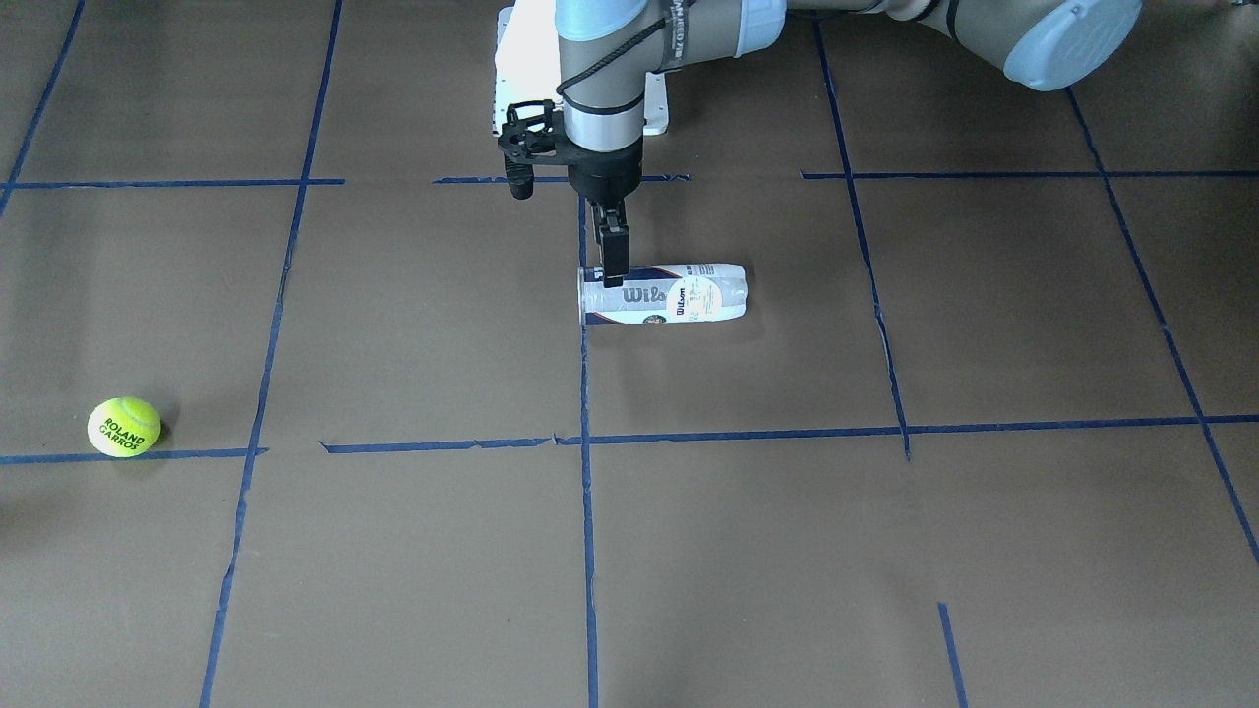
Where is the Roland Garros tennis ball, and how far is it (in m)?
(126, 427), 0.758 m
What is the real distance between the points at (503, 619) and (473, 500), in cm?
13.8
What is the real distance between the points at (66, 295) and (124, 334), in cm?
10.2
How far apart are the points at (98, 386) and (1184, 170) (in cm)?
157.0
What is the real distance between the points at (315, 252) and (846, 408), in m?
0.737
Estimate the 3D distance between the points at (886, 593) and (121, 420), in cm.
88.1
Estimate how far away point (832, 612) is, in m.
0.763
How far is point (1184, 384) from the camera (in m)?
0.901
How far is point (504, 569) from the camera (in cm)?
76.8
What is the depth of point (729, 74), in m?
1.093
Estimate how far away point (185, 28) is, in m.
1.073
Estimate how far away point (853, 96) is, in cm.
107.8
